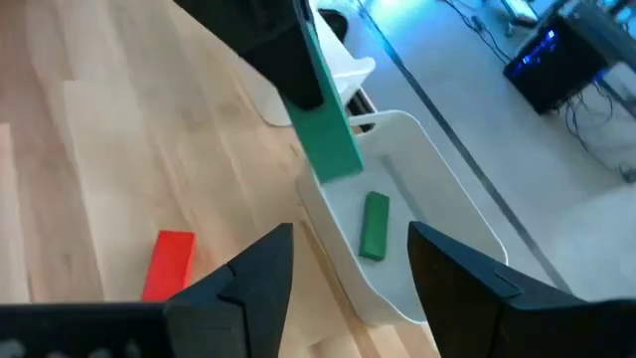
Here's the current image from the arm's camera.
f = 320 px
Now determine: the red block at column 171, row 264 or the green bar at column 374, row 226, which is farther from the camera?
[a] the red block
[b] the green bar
[b]
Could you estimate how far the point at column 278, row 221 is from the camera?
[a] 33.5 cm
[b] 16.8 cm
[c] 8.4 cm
[a]
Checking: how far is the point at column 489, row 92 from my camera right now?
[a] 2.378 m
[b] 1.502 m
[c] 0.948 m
[a]
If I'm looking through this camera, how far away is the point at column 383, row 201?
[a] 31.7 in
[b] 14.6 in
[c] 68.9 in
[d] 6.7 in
[b]
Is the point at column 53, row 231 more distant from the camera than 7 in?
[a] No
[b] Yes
[b]
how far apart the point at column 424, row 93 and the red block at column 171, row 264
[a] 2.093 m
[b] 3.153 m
[a]
